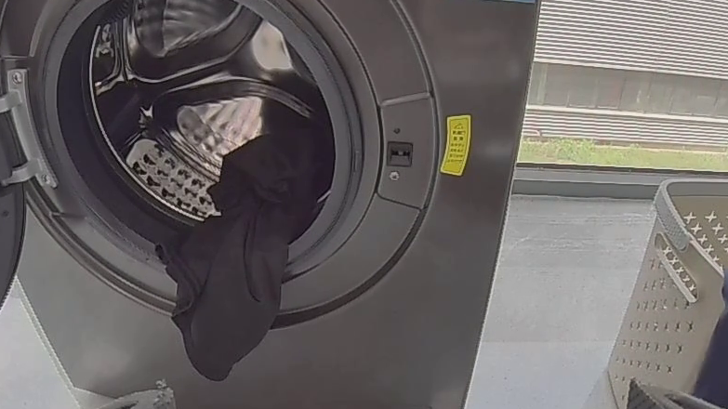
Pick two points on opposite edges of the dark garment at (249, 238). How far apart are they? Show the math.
Actual size ≈ 25.8 cm
Edges: (182, 332), (317, 146)
Size in the image = sqrt((317 - 182)^2 + (332 - 146)^2) = 230 px
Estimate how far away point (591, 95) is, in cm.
122.9
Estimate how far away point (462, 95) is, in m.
0.373
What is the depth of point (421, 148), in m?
0.402
